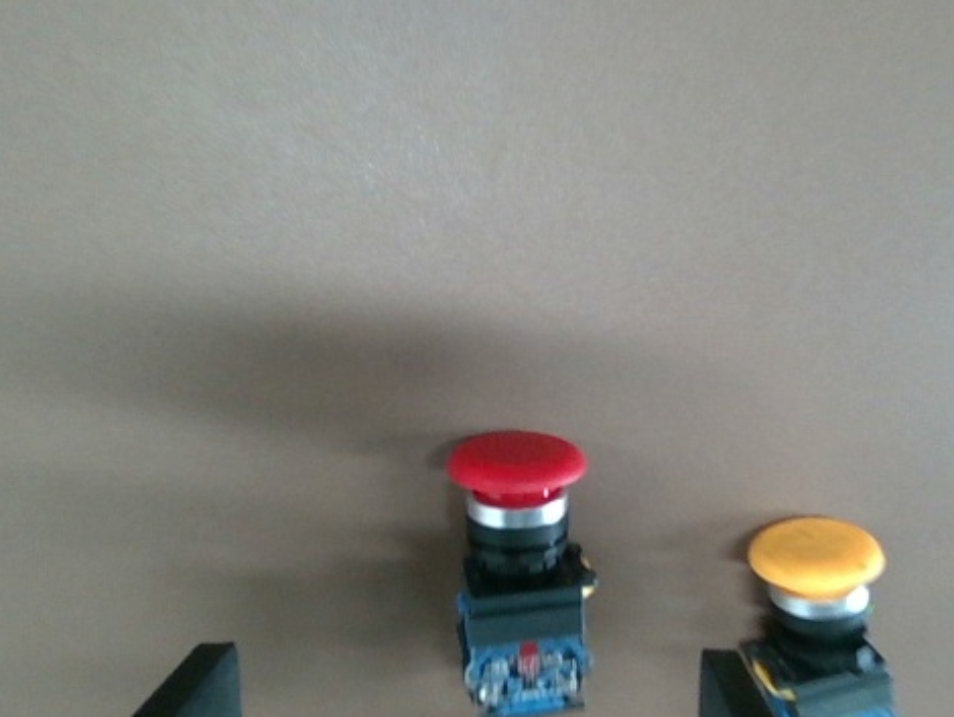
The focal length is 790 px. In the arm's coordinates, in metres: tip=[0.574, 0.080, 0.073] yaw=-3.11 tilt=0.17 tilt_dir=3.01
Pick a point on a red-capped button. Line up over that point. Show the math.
Red-capped button: pixel (518, 563)
Spot straight below the gripper: (447, 540)
Error right in the image ≈ 0.018 m
Error up in the image ≈ 0.001 m
Image right, in the arm's axes = (cos(yaw), sin(yaw)) = (cos(-3.11), sin(-3.11)) = (-1.000, -0.032)
Image up, in the arm's axes = (-sin(yaw), cos(yaw)) = (0.032, -1.000)
Move = error right × image right + error up × image up = 0.018 × (-1.000, -0.032) + 0.001 × (0.032, -1.000) = (-0.018, -0.002) m
Target = tip + move = (0.574, 0.080) + (-0.018, -0.002) = (0.556, 0.078) m
Distance to move = √((-0.018)² + (-0.002)²) = 0.018 m
Lined up before the move (within 0.02 m)? 0.018 < 0.02, so yes
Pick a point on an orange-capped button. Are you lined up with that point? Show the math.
Orange-capped button: pixel (814, 594)
Spot straight below the gripper: (447, 540)
Error right in the image ≈ 0.106 m
Error up in the image ≈ -0.014 m
Image right, in the arm's axes = (cos(yaw), sin(yaw)) = (cos(-3.11), sin(-3.11)) = (-1.000, -0.032)
Image up, in the arm's axes = (-sin(yaw), cos(yaw)) = (0.032, -1.000)
Move = error right × image right + error up × image up = 0.106 × (-1.000, -0.032) + (-0.014) × (0.032, -1.000) = (-0.106, 0.011) m
Target = tip + move = (0.574, 0.080) + (-0.106, 0.011) = (0.468, 0.091) m
Distance to move = √((-0.106)² + 0.011²) = 0.107 m
Lined up (within 0.02 m)? 0.107 ≥ 0.02, so no
